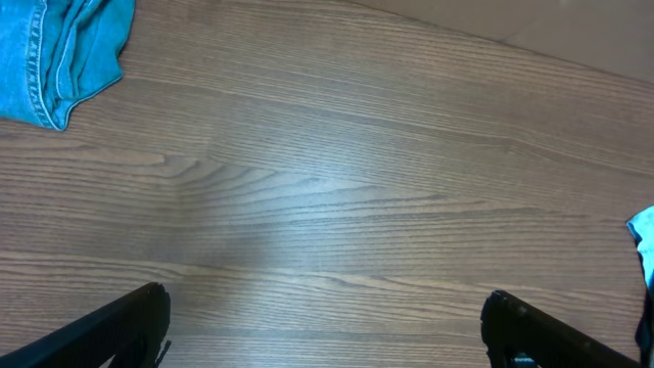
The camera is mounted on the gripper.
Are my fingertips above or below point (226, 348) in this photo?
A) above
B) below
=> A) above
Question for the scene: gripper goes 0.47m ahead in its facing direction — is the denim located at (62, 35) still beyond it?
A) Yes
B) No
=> B) No
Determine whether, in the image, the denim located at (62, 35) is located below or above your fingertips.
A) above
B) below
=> A) above
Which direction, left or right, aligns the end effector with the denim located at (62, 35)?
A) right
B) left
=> B) left
